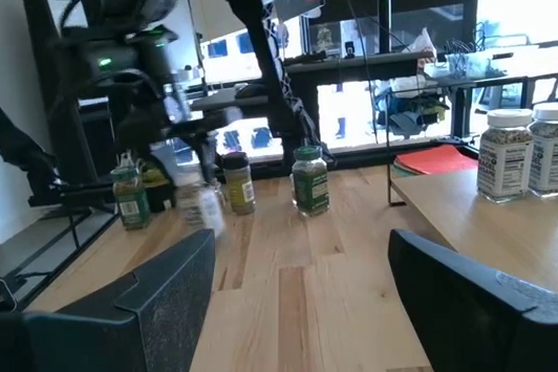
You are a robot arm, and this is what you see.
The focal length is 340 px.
Q1. Straight-line check: does the white cap near [553, 110] lie within 0.2 m of the fingertips? Reply YES or NO.
A1. NO.

Q2. As seen in the frame, on which horizontal side of the fingertips is the jar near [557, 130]?
A2. Right.

